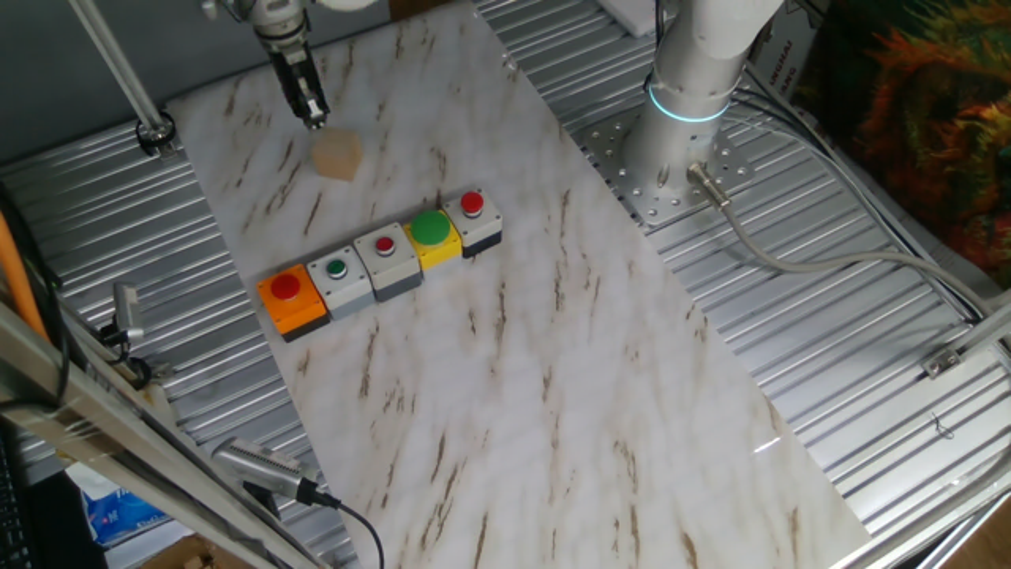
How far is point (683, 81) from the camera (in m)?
1.033
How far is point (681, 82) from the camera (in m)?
1.037
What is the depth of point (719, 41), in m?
0.957
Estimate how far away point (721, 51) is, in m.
0.973
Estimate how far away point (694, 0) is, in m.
0.907
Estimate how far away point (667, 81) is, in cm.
105.5
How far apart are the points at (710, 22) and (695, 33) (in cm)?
3.2
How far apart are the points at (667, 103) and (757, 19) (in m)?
0.186
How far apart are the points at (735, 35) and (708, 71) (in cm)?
6.8
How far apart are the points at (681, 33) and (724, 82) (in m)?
0.103
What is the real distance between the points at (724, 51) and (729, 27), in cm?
4.5
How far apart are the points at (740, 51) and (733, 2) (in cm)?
10.0
